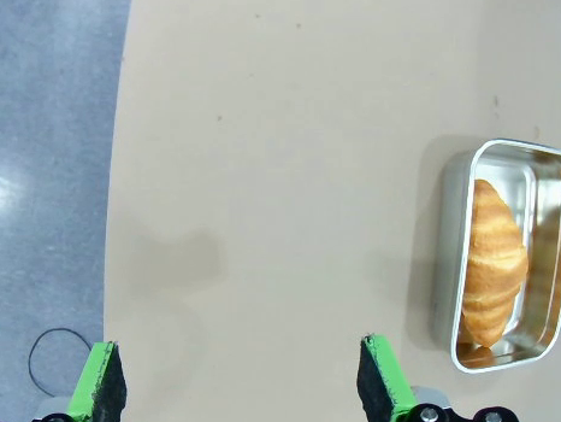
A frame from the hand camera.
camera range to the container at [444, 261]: 346mm.
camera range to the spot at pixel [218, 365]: 336mm.
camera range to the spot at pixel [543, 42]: 369mm.
